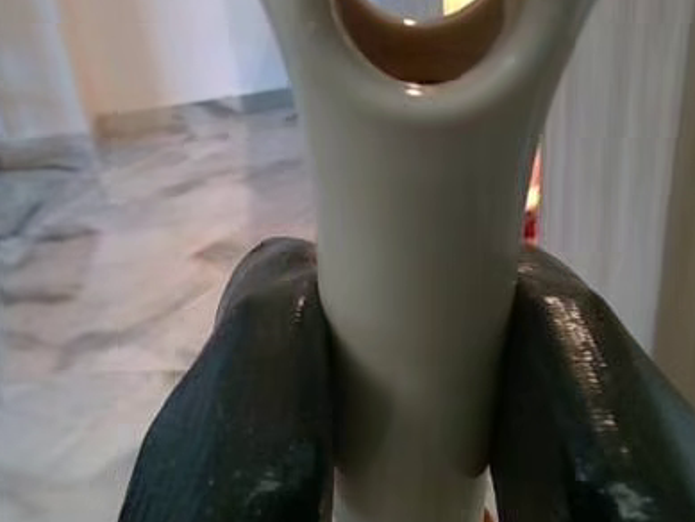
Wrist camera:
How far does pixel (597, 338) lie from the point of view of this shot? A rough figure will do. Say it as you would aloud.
Seven centimetres.
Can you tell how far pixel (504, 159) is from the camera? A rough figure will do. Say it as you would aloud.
Six centimetres.
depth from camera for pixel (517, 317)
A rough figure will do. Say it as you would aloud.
Eight centimetres.
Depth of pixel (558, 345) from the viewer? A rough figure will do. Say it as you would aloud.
Seven centimetres.
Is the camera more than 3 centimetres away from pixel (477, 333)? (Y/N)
Y.
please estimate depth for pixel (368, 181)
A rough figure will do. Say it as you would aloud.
Six centimetres.
